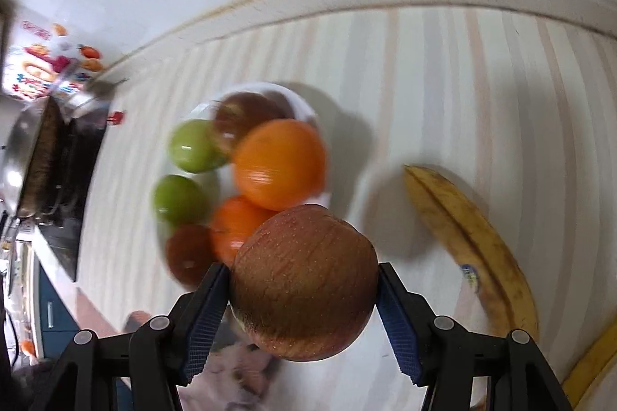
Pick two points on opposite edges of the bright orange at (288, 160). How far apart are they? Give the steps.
True size ≈ 6.1 cm
Endpoints: (234, 181), (324, 147)
Size in the image = √((324 − 234)² + (181 − 147)²) = 96 px
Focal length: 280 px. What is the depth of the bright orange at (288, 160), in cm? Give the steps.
Depth = focal length × true size / size in the image = 280 × 6.1 / 96 = 17.8 cm
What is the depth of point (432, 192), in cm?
16.5
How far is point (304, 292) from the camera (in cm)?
9.0
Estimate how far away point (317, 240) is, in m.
0.101
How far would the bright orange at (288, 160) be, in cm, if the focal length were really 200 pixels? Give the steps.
Depth = focal length × true size / size in the image = 200 × 6.1 / 96 = 12.7 cm
